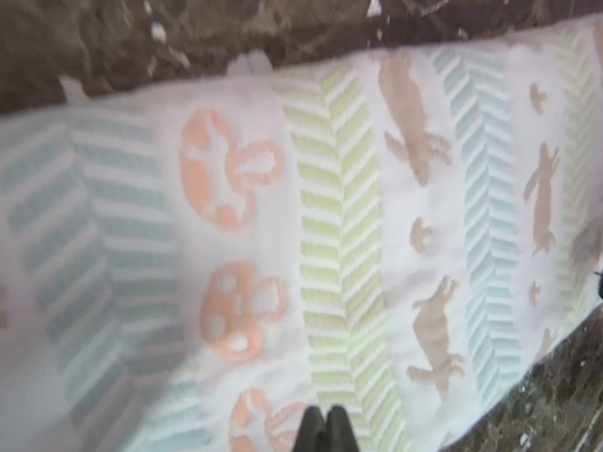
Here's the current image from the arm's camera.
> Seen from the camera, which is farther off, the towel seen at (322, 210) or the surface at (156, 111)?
the towel seen at (322, 210)
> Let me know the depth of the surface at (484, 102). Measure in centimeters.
approx. 14.4 centimeters
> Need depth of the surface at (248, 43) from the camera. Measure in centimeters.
approx. 12.6 centimeters
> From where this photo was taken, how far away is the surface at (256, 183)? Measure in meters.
approx. 0.107 meters
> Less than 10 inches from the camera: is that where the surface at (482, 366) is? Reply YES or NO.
YES
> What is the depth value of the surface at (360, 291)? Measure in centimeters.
approx. 13.3 centimeters
